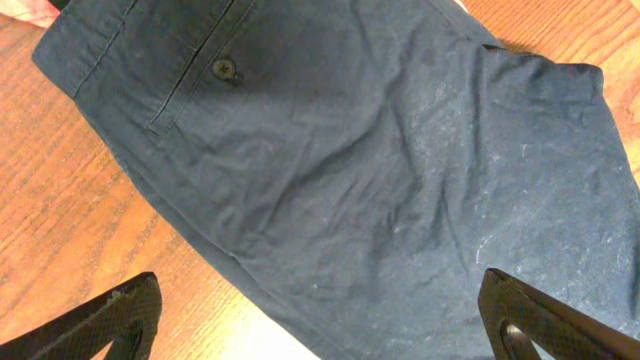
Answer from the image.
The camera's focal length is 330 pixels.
Going by the picture, should the dark button located at (223, 65) be shifted left or right to make it less off-centre?
right
If this photo were printed on thin paper, held up to a light and viewed from the back, on which side would the dark button located at (223, 65) be: left or right?
right
